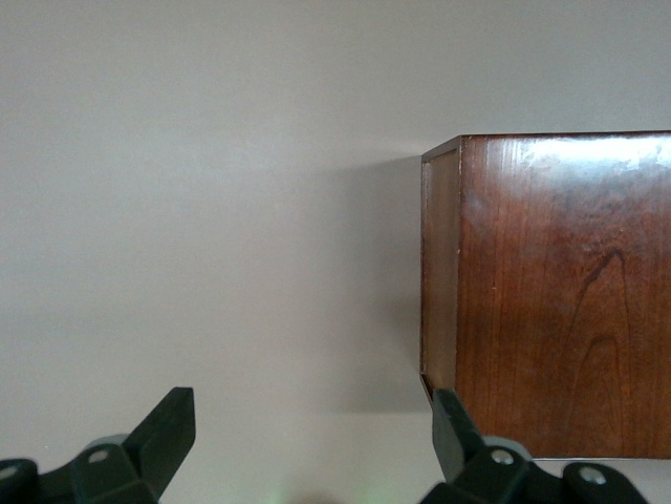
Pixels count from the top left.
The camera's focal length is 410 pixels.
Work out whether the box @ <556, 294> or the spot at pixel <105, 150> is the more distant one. spot at pixel <105, 150>
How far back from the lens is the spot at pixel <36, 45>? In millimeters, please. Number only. 591
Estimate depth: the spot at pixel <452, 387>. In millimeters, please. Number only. 437
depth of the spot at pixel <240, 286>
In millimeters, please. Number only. 637
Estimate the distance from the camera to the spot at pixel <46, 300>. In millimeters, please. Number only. 648
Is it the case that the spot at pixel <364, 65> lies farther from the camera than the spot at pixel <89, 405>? No.
